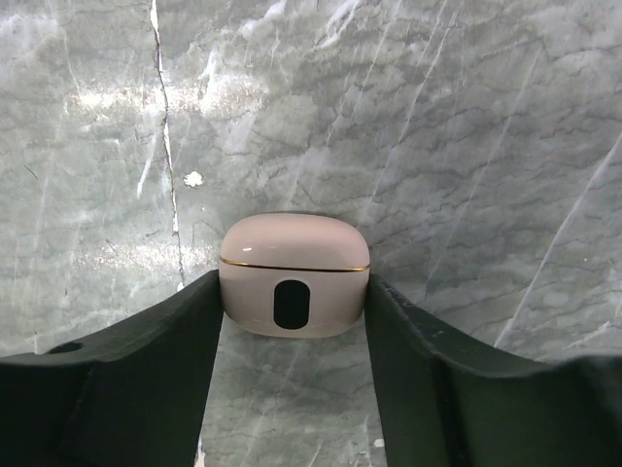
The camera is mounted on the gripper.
The pink case near (293, 275) has a depth from the camera of 5.0 inches.
The point at (236, 437) sits 6.8 inches from the camera.
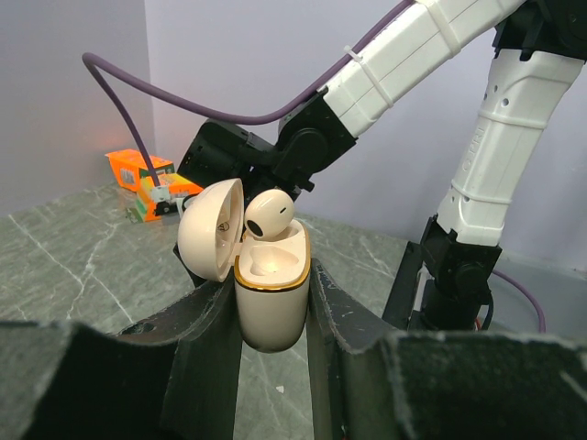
The cream charging case near (272, 302) has a depth from the camera of 3.9 inches.
The point at (494, 68) sits 13.8 inches from the camera.
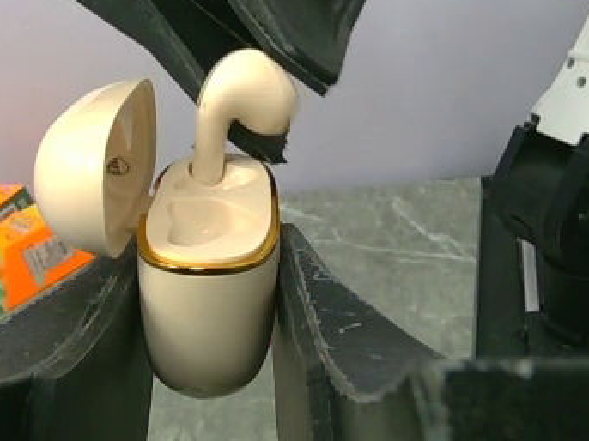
The lid near (98, 165) has a depth from the camera of 3.8 inches.
The point at (321, 337) sits 3.4 inches from the camera.
